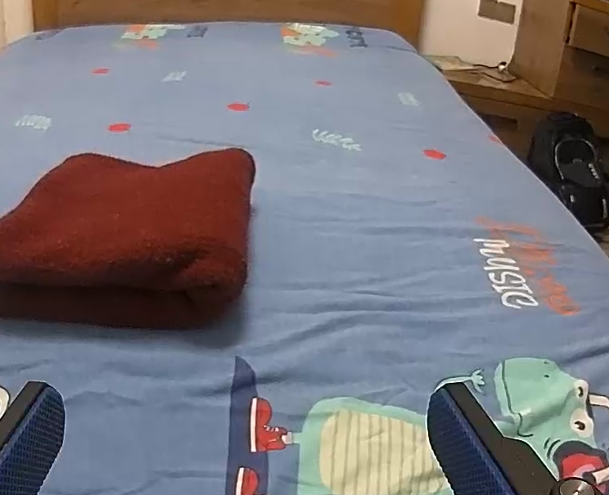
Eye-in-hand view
Of the two, the wooden desk near (571, 47) and pixel (225, 390), which is closest to the camera? Format: JSON
Answer: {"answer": "pixel (225, 390)"}
If you stretched a string from the dark bag near (571, 170) straight to the wooden desk near (571, 47), how long would it be (inches)? Format: JSON
Answer: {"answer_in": 17.4}
depth from camera for the dark bag near (571, 170)
Report lengths in inches. Format: JSON
Answer: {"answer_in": 65.1}
Which is the far one, pixel (295, 126) or pixel (367, 305)? Format: JSON
Answer: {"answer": "pixel (295, 126)"}
Which is farther out, pixel (523, 168) or pixel (396, 27)? Format: JSON
Answer: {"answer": "pixel (396, 27)"}
Pick the farther one: pixel (379, 79) or pixel (112, 321). Format: JSON
Answer: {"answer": "pixel (379, 79)"}
